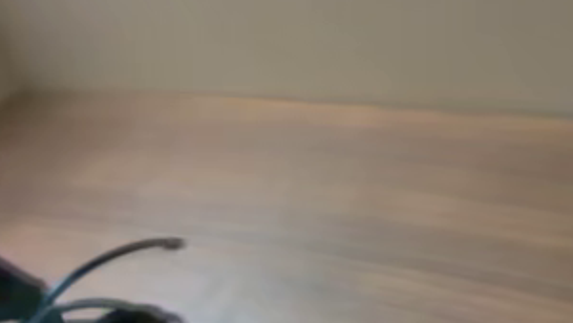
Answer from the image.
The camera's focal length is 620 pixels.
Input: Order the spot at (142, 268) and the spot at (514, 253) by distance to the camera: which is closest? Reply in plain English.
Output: Between the spot at (142, 268) and the spot at (514, 253), the one closer to the camera is the spot at (514, 253).
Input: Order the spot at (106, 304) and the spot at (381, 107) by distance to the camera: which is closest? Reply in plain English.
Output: Between the spot at (106, 304) and the spot at (381, 107), the one closer to the camera is the spot at (106, 304).
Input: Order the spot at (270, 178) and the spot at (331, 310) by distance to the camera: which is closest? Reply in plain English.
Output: Between the spot at (270, 178) and the spot at (331, 310), the one closer to the camera is the spot at (331, 310).
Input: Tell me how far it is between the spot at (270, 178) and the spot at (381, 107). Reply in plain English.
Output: The distance separating the spot at (270, 178) and the spot at (381, 107) is roughly 16.3 centimeters.
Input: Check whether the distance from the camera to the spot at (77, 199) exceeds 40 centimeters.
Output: yep
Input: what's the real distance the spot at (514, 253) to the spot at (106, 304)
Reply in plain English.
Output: From the spot at (514, 253) to the spot at (106, 304) it is 36.6 centimeters.
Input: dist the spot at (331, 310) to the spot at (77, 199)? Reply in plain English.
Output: The spot at (77, 199) lies at a distance from the spot at (331, 310) of about 38.6 centimeters.
